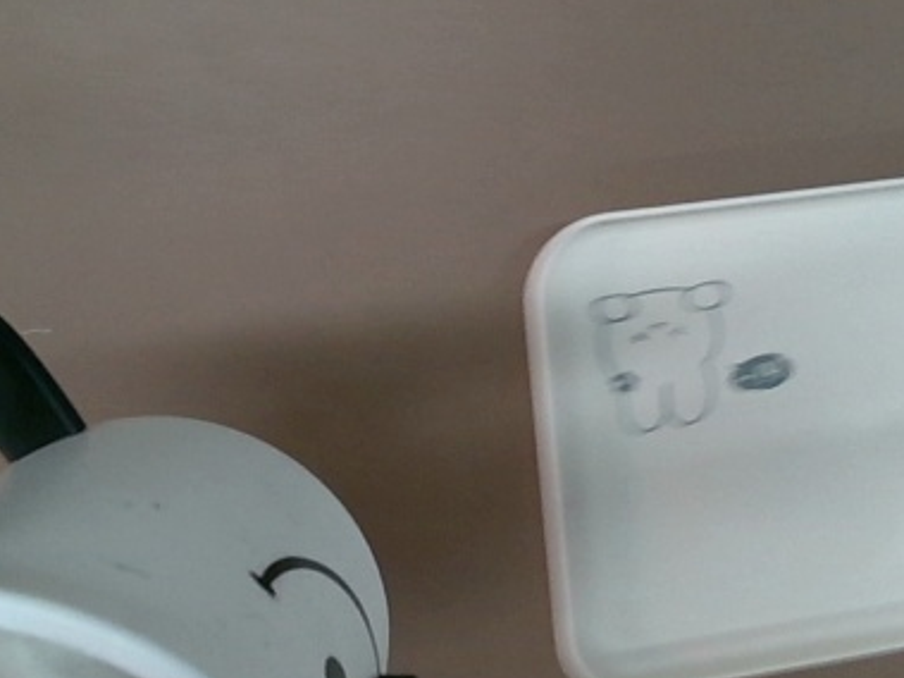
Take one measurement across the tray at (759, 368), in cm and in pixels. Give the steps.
Actual span ~ 22.3 cm
Edges: (841, 187), (897, 647)
Apparent span = sqrt((897 - 841)**2 + (647 - 187)**2) = 463 px
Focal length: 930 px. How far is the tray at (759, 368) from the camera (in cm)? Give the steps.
Distance from the camera = focal length * actual span / apparent span = 930 * 22.3 / 463 = 44.8 cm
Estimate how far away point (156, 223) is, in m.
0.369
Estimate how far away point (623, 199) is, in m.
0.390
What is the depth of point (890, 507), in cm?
43.3
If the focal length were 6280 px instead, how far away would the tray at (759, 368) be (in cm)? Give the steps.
Distance from the camera = focal length * actual span / apparent span = 6280 * 22.3 / 463 = 302.5 cm
